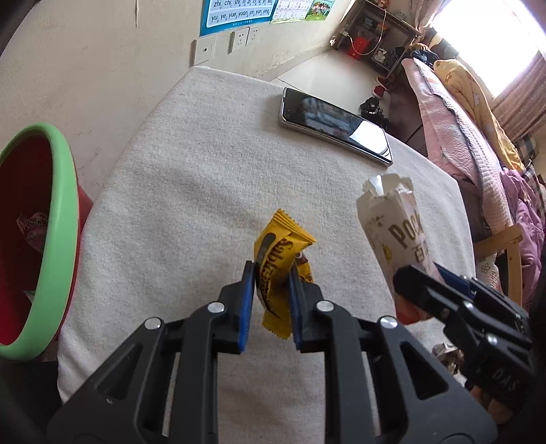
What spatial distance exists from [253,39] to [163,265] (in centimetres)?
84.3

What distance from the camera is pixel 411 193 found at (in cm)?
11.5

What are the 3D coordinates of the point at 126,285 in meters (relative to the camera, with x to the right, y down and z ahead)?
(-0.105, 0.051, 0.119)

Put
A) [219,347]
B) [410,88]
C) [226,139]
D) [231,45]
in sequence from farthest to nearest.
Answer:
[410,88], [231,45], [226,139], [219,347]

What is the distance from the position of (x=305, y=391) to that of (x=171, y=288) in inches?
5.12

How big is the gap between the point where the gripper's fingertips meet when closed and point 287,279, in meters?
0.02

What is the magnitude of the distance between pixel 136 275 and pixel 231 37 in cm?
72.2

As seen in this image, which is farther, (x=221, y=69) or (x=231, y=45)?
(x=221, y=69)

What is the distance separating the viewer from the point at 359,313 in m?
0.16

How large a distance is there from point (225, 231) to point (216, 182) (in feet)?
0.14

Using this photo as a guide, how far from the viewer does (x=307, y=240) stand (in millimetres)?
114

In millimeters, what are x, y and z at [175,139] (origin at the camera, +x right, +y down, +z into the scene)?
(-92, -72, 176)

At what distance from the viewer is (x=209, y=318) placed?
0.07 metres

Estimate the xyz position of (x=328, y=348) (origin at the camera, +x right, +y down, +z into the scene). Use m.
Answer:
(0.020, 0.047, 0.061)

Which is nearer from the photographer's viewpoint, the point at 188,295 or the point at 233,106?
the point at 188,295

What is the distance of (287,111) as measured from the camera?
0.22 m

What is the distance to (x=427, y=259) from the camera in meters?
0.10

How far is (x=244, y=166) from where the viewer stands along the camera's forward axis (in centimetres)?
18.4

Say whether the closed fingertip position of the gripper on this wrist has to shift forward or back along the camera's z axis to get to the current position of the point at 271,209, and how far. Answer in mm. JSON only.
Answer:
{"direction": "forward", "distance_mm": 43}

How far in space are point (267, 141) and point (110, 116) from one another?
1.323ft

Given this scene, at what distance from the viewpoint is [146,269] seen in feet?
0.42

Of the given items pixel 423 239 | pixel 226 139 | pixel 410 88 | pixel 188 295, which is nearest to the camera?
pixel 423 239

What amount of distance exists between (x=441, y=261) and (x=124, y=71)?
65.4 centimetres

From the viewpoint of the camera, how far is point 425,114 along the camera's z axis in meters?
0.59

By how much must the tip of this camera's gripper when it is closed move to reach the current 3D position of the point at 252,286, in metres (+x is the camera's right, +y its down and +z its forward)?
(-0.010, 0.001, -0.029)

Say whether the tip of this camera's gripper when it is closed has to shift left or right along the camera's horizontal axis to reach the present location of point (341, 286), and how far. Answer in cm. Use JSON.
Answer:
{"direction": "right", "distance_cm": 5.9}

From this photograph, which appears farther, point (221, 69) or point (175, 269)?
point (221, 69)
